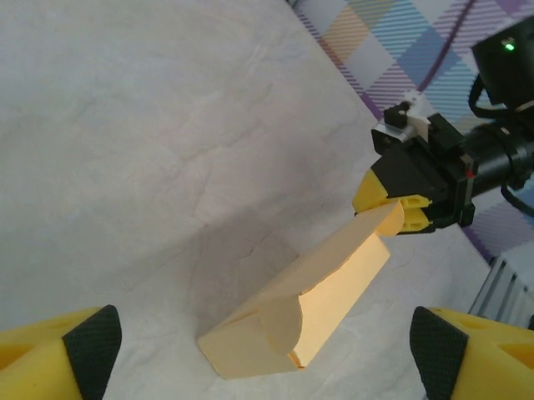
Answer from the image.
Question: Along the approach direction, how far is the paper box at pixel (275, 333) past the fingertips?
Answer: 6.7 cm

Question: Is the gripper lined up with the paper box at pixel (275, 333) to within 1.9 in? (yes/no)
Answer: no

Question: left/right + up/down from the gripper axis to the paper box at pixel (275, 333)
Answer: 0.7 cm to the right and 7.8 cm down

